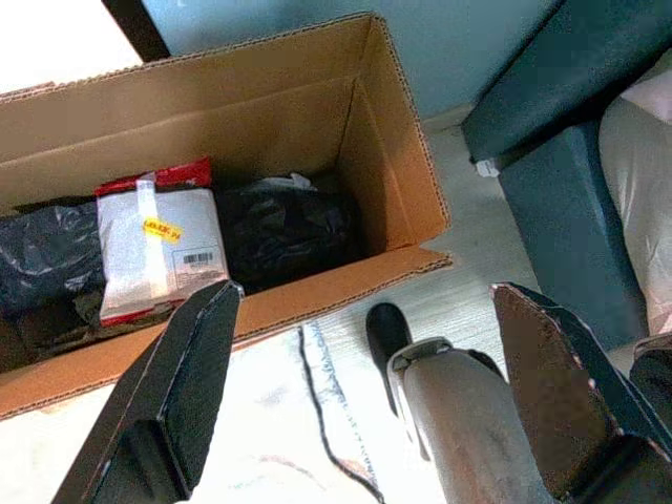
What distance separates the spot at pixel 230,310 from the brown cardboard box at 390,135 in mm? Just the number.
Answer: 323
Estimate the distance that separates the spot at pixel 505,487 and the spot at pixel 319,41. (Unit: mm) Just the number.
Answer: 334
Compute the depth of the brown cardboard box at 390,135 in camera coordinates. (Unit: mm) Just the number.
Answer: 392
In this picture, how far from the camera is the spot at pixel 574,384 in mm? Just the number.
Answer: 74
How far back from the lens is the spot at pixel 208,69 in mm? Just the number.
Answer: 348
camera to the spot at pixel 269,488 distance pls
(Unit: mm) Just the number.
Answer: 660
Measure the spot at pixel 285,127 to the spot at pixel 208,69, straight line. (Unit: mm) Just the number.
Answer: 147
